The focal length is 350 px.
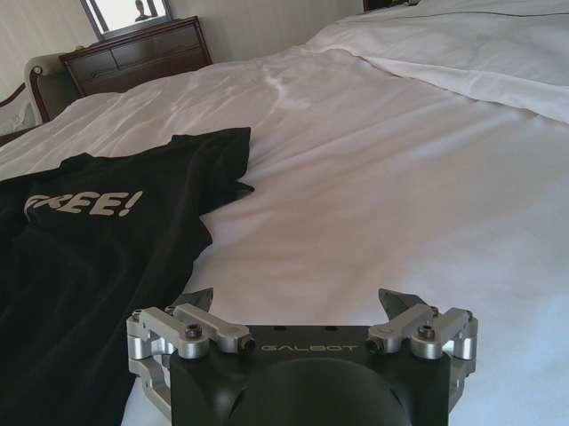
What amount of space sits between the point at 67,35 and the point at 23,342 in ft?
11.77

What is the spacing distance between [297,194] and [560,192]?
0.752 ft

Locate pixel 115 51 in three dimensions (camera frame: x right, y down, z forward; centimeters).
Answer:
(-130.7, -131.0, 272.3)

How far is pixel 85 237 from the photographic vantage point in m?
0.40

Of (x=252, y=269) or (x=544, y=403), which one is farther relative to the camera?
(x=252, y=269)

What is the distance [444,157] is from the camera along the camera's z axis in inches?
14.00

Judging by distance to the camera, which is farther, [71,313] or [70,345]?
[71,313]

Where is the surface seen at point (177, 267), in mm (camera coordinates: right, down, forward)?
(-88, 44, 296)

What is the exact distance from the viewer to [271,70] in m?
1.11

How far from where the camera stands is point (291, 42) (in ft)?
10.83

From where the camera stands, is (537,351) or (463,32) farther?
(463,32)

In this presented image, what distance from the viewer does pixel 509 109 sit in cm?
40.1

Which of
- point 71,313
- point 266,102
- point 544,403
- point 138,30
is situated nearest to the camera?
point 544,403

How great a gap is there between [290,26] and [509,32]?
3.17m

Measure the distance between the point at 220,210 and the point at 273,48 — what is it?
10.908ft

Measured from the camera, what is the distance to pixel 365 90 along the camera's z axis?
595 millimetres

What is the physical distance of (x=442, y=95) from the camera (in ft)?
1.64

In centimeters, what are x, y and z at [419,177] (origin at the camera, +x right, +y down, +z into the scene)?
(13.6, -3.8, 34.0)

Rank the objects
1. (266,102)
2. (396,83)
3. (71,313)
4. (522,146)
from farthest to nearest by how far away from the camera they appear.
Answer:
(266,102)
(396,83)
(522,146)
(71,313)

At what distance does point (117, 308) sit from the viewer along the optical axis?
10.87 inches

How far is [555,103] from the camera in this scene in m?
0.34

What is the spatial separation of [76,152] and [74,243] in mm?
477

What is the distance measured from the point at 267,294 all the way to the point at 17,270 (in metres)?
0.28
